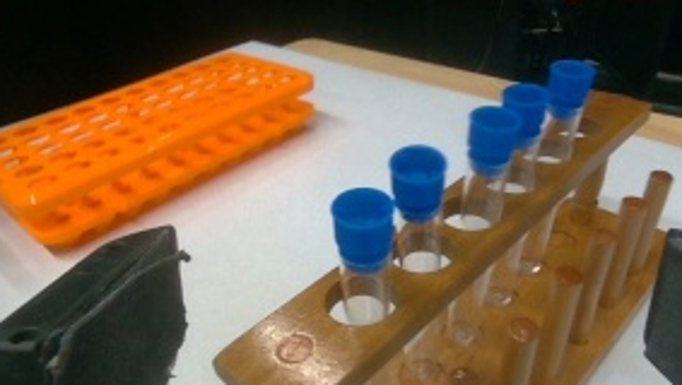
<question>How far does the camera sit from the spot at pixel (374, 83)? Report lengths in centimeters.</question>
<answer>approx. 54.7 cm</answer>
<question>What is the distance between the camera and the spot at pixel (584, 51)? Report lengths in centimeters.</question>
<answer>approx. 204.6 cm</answer>
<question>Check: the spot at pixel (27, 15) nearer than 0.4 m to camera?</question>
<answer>no</answer>
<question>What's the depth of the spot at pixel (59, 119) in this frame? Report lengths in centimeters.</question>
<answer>approx. 41.3 cm</answer>
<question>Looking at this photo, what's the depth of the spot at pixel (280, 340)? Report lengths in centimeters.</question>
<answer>approx. 15.0 cm</answer>
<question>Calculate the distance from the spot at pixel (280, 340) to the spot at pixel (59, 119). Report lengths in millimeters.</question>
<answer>approx. 344 mm</answer>
